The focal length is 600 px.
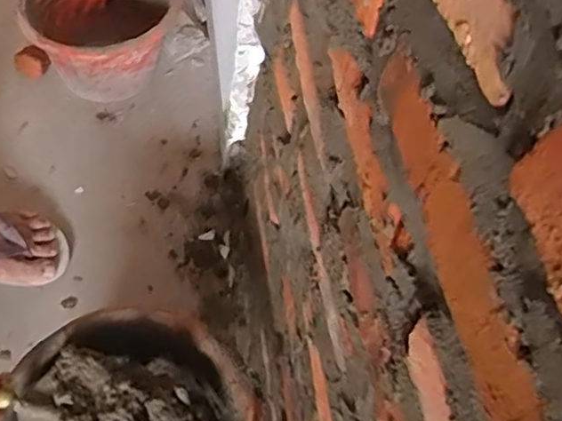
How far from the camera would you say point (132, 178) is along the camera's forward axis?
2.900 feet

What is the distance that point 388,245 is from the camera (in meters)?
0.355

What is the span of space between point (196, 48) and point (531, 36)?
877 millimetres

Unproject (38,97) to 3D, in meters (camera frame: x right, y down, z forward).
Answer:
(-0.397, -0.187, 0.923)

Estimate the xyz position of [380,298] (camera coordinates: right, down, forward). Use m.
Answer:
(0.057, 0.049, 0.373)

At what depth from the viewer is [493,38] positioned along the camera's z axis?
0.223 metres

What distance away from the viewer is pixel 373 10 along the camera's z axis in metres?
0.330

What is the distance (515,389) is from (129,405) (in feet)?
1.331

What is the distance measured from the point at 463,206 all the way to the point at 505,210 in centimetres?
2.0

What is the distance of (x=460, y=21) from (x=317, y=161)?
0.790ft

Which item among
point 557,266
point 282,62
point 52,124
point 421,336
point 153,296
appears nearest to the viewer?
point 557,266

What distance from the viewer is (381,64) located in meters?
0.322

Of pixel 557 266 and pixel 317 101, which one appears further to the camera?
pixel 317 101

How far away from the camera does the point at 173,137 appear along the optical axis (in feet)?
3.056

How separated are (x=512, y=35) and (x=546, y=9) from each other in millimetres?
22

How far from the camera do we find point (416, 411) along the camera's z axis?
328 mm

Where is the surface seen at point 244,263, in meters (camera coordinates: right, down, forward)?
(-0.053, 0.066, 0.834)

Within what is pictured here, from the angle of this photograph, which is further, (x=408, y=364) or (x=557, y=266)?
(x=408, y=364)

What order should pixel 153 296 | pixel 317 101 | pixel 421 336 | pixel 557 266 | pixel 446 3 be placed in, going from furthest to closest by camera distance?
pixel 153 296, pixel 317 101, pixel 421 336, pixel 446 3, pixel 557 266

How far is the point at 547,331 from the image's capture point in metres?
0.208

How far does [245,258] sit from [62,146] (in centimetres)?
33.4

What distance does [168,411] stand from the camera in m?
0.546

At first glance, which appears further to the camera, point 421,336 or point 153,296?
point 153,296
